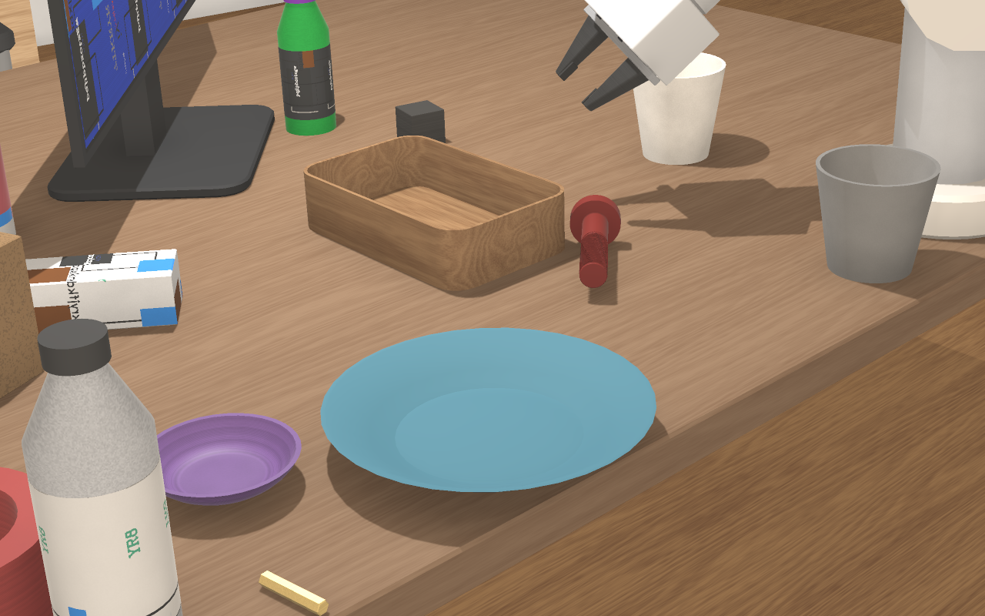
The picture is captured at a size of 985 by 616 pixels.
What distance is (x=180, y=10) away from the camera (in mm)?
1415

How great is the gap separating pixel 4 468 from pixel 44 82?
87.5 centimetres

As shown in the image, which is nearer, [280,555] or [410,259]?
[280,555]

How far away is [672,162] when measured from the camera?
1.302 metres

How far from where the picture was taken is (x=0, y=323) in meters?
0.949

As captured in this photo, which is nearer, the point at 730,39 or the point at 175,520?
the point at 175,520

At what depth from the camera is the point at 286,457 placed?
0.865 meters

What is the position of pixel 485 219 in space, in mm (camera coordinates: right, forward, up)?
(-5, 1198, 70)

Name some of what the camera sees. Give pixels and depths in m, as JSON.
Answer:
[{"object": "plate", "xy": [488, 410], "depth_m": 0.921}, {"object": "block", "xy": [421, 120], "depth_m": 1.348}]

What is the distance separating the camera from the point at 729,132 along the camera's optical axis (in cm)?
137.5

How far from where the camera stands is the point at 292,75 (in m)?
1.379

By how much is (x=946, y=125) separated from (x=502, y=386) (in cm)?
41.9

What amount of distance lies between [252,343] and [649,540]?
982 millimetres

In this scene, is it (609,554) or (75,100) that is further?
(609,554)

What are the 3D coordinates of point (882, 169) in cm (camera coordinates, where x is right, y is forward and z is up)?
(28.2, 110.7, 10.1)

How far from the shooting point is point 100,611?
697 mm

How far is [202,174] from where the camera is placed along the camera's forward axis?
128.8cm

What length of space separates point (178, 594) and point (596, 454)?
0.248m
